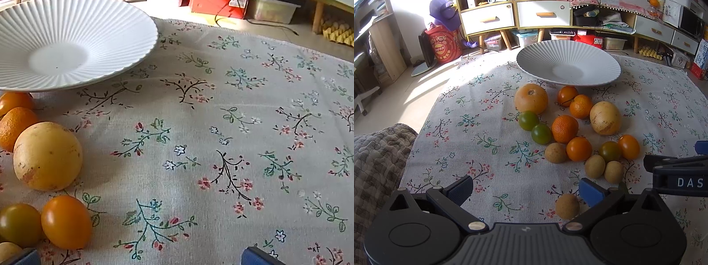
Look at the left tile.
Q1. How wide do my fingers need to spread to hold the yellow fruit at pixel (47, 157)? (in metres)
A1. 0.049 metres

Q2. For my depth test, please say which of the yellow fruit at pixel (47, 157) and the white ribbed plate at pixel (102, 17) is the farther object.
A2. The white ribbed plate

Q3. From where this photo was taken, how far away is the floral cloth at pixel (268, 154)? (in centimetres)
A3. 25.2 centimetres

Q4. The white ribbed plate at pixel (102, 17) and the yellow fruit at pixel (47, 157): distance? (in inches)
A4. 8.8 inches

